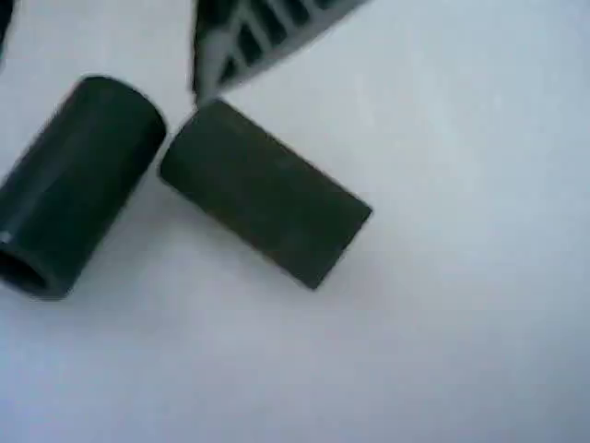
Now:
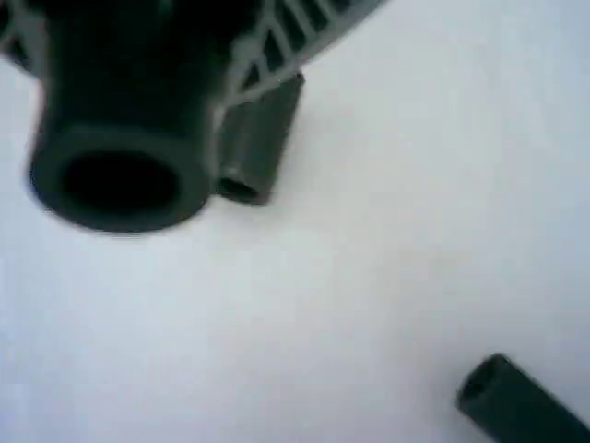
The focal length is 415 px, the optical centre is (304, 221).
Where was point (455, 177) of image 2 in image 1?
[408, 136]
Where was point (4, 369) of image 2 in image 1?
out of view
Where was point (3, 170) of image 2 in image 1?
out of view
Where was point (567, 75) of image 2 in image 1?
[530, 34]
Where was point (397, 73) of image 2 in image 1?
[334, 30]
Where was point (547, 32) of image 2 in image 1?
out of view
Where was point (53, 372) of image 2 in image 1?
out of view
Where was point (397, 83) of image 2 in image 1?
[335, 39]
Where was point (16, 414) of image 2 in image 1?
out of view
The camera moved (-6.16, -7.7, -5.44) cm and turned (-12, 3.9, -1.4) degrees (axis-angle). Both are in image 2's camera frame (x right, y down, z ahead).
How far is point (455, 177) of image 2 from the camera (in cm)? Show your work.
Match in image 1: (408, 136)
Lens distortion: small
Without the rotation = (408, 136) rotated by (12, -3.9, 1.4) degrees = (388, 44)
Shift in y = 44 - 177 = -133 px
Pixels from centre = 44 - 221 = -177 px
Depth = (focal length * move down - pixels from centre * move ahead) / shift = (415 * (-7.7) - (-177) * (-5.44)) / (-133) = (-3195.5 - 962.88) / (-133) = -4158.38 / (-133) = 31.3 cm
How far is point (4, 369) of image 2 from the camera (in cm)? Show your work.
Match in image 1: out of view, so can't triangulate
Depth by eye ~ 24.7 cm
